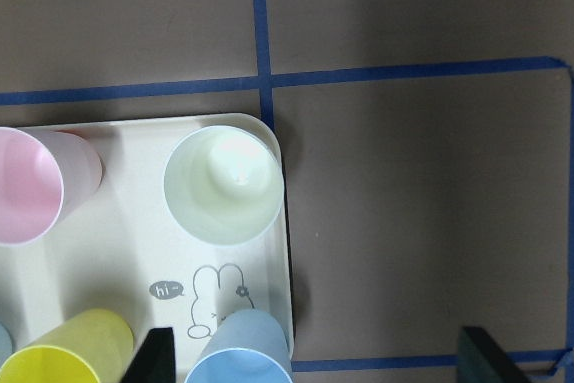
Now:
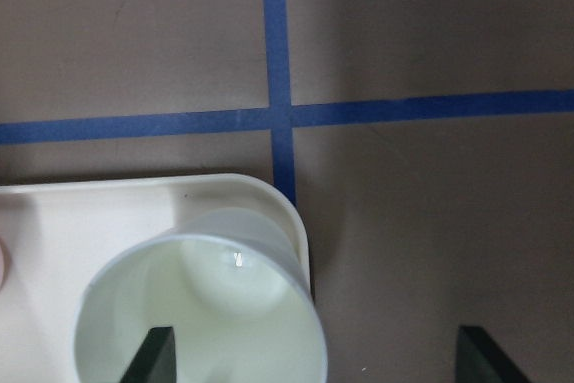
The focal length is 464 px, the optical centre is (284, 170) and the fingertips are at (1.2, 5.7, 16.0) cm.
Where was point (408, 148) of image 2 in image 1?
[339, 99]
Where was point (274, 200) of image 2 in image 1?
[261, 128]
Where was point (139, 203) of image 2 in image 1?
[182, 131]
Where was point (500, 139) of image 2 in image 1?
[392, 93]
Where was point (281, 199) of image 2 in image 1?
[265, 128]
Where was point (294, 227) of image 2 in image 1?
[273, 144]
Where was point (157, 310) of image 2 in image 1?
[195, 188]
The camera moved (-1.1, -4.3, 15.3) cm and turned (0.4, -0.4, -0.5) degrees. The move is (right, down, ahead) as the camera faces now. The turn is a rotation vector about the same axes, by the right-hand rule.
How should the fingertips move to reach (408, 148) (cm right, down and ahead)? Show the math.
Same point in image 1: (339, 99)
Lens distortion: small
With the camera's turn undone = (339, 99) rotated by (-0.4, 0.4, 0.5) degrees = (343, 103)
Shift in x = 343 − 408 = -65 px
Pixels from centre = 343 − 284 = 59 px
Depth = (focal length × move right − pixels from centre × move ahead) / shift = (464 × (-1.1) − 59 × 15.3) / (-65) = (-510.4 − 902.7) / (-65) = -1413.1 / (-65) = 21.7 cm
Right of the camera = (x − centre x) × depth / focal length = (408 − 284) × 21.7 / 464 = 5.8 cm
Down from the camera = (y − centre y) × depth / focal length = (148 − 170) × 21.7 / 464 = -1.0 cm
From the fingertips = (right, down, depth) − fingertips = (5.8, -1.0, 21.7) − (1.2, 5.7, 16.0) = (4.6, -6.7, 5.7) cm
Is that point where the fingertips would close? no
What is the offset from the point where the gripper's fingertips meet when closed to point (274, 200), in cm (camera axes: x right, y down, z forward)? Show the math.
Same point in image 1: (261, 128)
Lens distortion: small
With the camera's turn undone = (261, 128) rotated by (-0.4, 0.4, 0.5) degrees = (265, 131)
Shift in y = 131 − 200 = -69 px
Pixels from centre = 131 − 170 = -39 px
Depth = (focal length × move down − pixels from centre × move ahead) / shift = (464 × (-4.3) − (-39) × 15.3) / (-69) = (-1995.2 − (-596.7)) / (-69) = -1398.5 / (-69) = 20.3 cm
Right of the camera = (x − centre x) × depth / focal length = (274 − 284) × 20.3 / 464 = -0.4 cm
Down from the camera = (y − centre y) × depth / focal length = (200 − 170) × 20.3 / 464 = 1.3 cm
From the fingertips = (right, down, depth) − fingertips = (-0.4, 1.3, 20.3) − (1.2, 5.7, 16.0) = (-1.6, -4.4, 4.3) cm
Is that point where the fingertips would close? no
